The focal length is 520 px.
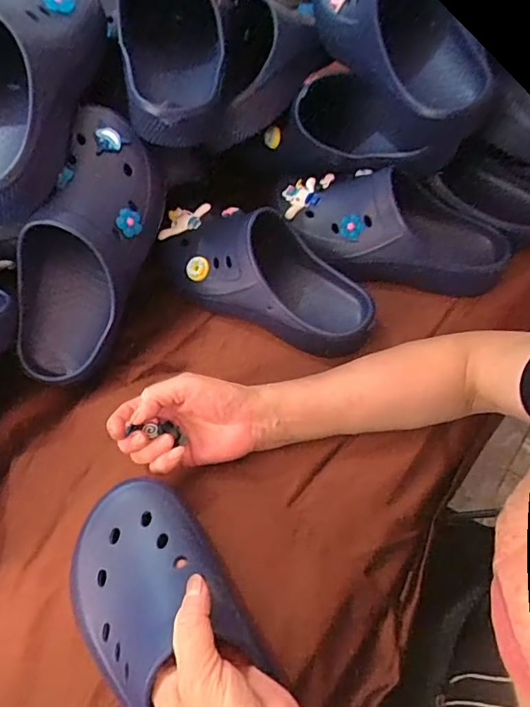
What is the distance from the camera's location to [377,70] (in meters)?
0.549

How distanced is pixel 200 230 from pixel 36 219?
0.551 feet

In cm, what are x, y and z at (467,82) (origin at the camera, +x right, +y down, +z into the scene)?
(19.3, -25.9, 49.3)

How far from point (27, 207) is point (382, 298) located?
1.170 feet

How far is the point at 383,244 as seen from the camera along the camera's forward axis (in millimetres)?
540

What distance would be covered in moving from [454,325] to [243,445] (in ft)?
0.911

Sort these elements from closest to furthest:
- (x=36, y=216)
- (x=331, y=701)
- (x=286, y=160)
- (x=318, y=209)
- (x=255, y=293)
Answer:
(x=331, y=701) → (x=36, y=216) → (x=255, y=293) → (x=318, y=209) → (x=286, y=160)

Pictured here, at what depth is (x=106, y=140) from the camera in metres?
0.474

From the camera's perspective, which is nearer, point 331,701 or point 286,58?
point 331,701

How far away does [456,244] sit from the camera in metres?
0.549

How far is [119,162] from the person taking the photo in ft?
1.574

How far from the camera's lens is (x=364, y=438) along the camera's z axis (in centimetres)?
46.5

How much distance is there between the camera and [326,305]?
0.527 m

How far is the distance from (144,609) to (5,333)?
256 mm

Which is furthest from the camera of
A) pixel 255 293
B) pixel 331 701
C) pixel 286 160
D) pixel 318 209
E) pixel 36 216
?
pixel 286 160

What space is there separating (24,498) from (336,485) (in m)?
0.272

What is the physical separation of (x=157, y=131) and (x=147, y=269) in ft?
0.511

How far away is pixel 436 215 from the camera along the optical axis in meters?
0.567

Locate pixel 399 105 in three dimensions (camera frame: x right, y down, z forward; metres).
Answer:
(0.139, -0.258, 0.537)

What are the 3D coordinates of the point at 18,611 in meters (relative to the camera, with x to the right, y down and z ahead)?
(-0.194, 0.203, 0.407)

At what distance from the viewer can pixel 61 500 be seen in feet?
1.472

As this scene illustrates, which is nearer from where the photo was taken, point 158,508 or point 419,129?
point 158,508

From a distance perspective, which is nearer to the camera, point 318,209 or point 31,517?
point 31,517
